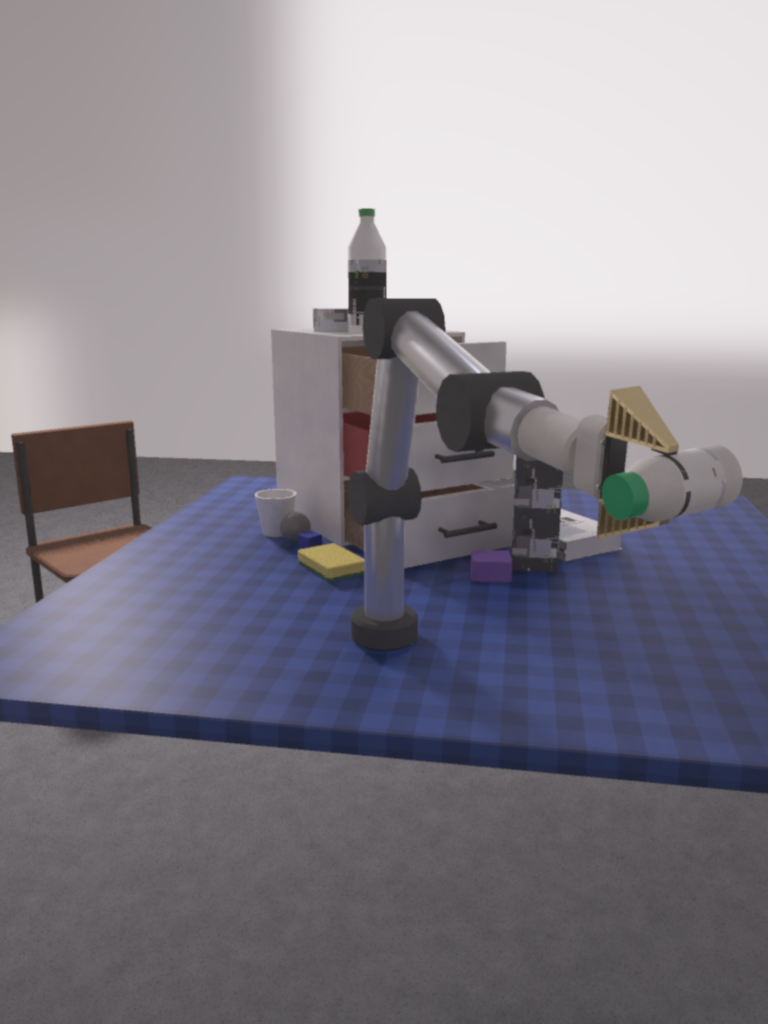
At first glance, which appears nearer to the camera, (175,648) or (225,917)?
(175,648)

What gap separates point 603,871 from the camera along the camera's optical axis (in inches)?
74.59

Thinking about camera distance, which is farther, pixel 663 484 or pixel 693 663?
pixel 693 663

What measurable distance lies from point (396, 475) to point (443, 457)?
1.024 ft

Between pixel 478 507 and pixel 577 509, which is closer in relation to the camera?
pixel 478 507

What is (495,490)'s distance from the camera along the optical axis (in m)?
1.383

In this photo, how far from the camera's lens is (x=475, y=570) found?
1.281 metres

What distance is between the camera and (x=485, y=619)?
3.742ft

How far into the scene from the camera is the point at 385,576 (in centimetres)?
103.1

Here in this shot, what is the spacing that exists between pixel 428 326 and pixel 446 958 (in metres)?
1.369

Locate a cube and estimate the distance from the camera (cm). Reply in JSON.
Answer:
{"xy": [309, 540], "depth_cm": 141.2}

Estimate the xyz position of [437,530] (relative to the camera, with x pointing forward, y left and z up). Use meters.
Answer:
(1.339, -0.089, -0.031)

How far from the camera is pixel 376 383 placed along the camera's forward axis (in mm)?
944

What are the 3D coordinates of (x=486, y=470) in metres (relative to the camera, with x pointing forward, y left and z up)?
(1.381, -0.175, 0.071)

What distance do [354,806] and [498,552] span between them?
3.647 ft

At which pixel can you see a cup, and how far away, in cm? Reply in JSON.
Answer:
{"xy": [274, 509], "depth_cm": 149.4}

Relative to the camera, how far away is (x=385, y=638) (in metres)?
1.034

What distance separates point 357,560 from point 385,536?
0.301 metres

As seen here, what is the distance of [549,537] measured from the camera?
4.308 feet
